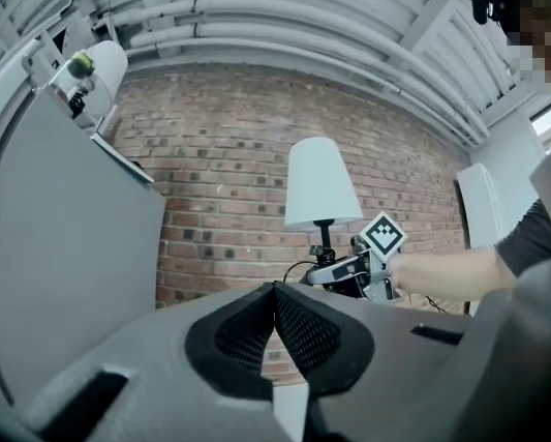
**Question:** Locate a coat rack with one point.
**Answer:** Not in the image

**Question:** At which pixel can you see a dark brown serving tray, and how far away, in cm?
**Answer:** Not in frame

**Question:** Check whether the camera can see a lamp. Return a boolean.
**Answer:** True

**Question:** farther from camera: the spot at [224, 187] or the spot at [383, 87]?
**Answer:** The spot at [383, 87]

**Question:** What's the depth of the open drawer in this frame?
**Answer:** No open drawer in this image

